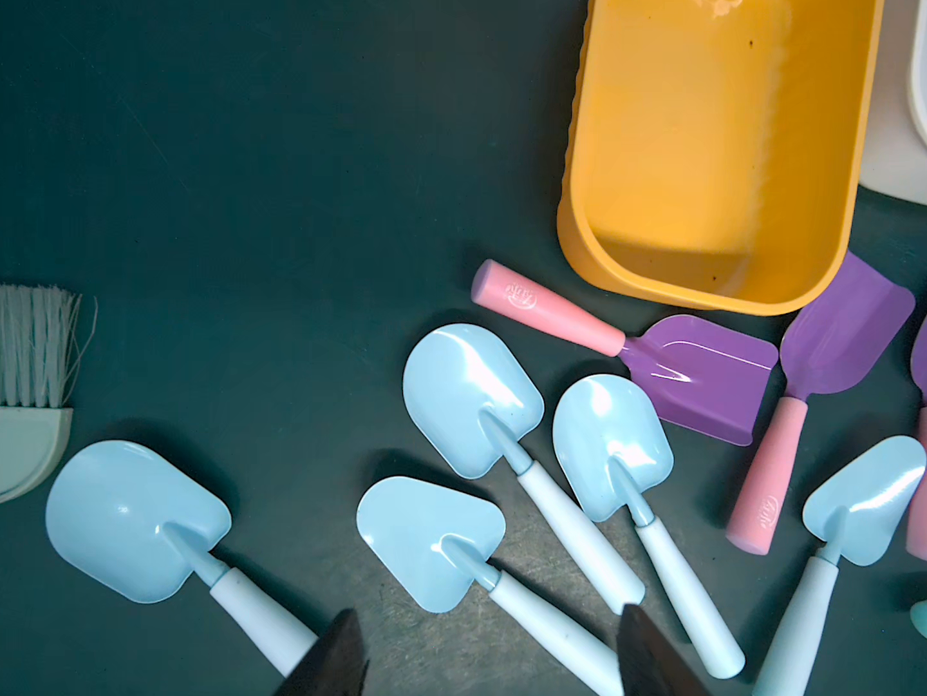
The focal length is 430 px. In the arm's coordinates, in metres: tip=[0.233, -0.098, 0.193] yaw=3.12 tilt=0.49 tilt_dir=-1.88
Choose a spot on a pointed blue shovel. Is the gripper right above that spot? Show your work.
Pointed blue shovel: at (428, 537)
Going straight down, the gripper lands at: (450, 442)
Offset right in the picture: about -0.013 m
Offset up in the picture: about -0.053 m
Picture right, in the arm's axes = (cos(yaw), sin(yaw)) = (cos(3.12), sin(3.12)) = (-1.000, 0.022)
Picture up, in the arm's axes = (-sin(yaw), cos(yaw)) = (-0.022, -1.000)
Move = offset right * picture right + offset up * picture up = -0.013 * (-1.000, 0.022) + (-0.053) * (-0.022, -1.000) = (0.014, 0.053) m
Goal = tip + move = (0.233, -0.098) + (0.014, 0.053) = (0.247, -0.045) m
Distance to move = sqrt(0.014^2 + 0.053^2) = 0.055 m
Lined up (within 0.02 m)? 0.055 >= 0.02, so no
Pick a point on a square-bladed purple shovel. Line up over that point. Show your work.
Square-bladed purple shovel: at (699, 377)
Going straight down, the gripper lands at: (450, 442)
Offset right in the picture: about 0.165 m
Offset up in the picture: about 0.036 m
Picture right, in the arm's axes = (cos(yaw), sin(yaw)) = (cos(3.12), sin(3.12)) = (-1.000, 0.022)
Picture up, in the arm's axes = (-sin(yaw), cos(yaw)) = (-0.022, -1.000)
Move = offset right * picture right + offset up * picture up = 0.165 * (-1.000, 0.022) + 0.036 * (-0.022, -1.000) = (-0.166, -0.032) m
Goal = tip + move = (0.233, -0.098) + (-0.166, -0.032) = (0.067, -0.130) m
Distance to move = sqrt((-0.166)^2 + (-0.032)^2) = 0.169 m
Lined up already (within 0.02 m)? 0.169 >= 0.02, so no
